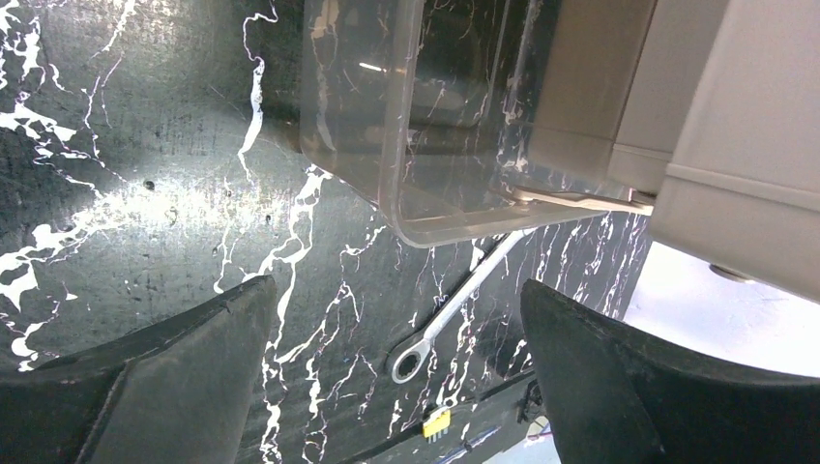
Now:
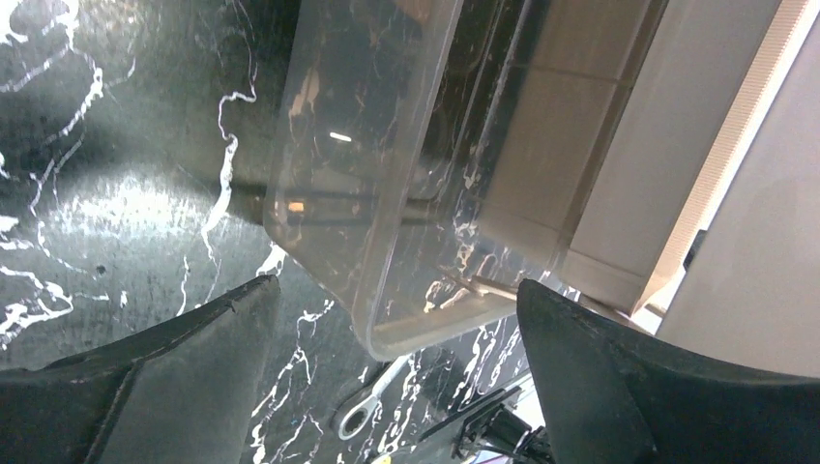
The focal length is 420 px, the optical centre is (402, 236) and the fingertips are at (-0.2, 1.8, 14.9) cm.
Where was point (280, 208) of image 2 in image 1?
[314, 132]
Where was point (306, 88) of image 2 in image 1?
[326, 10]
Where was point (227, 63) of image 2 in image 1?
out of view
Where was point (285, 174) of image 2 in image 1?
[315, 98]
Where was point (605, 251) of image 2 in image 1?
[648, 141]
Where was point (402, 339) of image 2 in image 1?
[437, 229]
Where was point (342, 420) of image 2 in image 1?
[395, 363]
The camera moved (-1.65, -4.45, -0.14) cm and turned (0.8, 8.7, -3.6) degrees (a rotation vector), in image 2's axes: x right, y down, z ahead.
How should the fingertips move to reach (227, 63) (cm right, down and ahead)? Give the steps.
In image 1: out of view, so can't triangulate
Depth: about 18.5 cm
Right of the camera = (x - centre x) * depth / focal length = (227 - 402) * 18.5 / 420 = -7.7 cm
Down from the camera = (y - centre y) * depth / focal length = (63 - 236) * 18.5 / 420 = -7.6 cm
Offset = (right, down, depth) - fingertips = (-7.7, -7.6, 18.5) - (-0.2, 1.8, 14.9) = (-7.5, -9.4, 3.6) cm
Between the fingers? no
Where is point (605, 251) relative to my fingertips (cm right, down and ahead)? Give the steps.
In image 1: (648, 141)
Lens distortion: small
With the camera's turn undone = (648, 141) rotated by (-0.8, -8.7, 3.6) degrees = (573, 166)
Parallax in y = 166 - 251 = -85 px
Pixels from centre = 166 - 236 = -70 px
Depth = (focal length * move down - pixels from centre * move ahead) / parallax = (420 * (-4.45) - (-70) * (-0.14)) / (-85) = (-1869 - 9.8) / (-85) = -1878.8 / (-85) = 22.1 cm
Right of the camera = (x - centre x) * depth / focal length = (605 - 402) * 22.1 / 420 = 10.7 cm
Down from the camera = (y - centre y) * depth / focal length = (251 - 236) * 22.1 / 420 = 0.8 cm
Offset = (right, down, depth) - fingertips = (10.7, 0.8, 22.1) - (-0.2, 1.8, 14.9) = (10.9, -1.0, 7.2) cm
Between the fingers? no
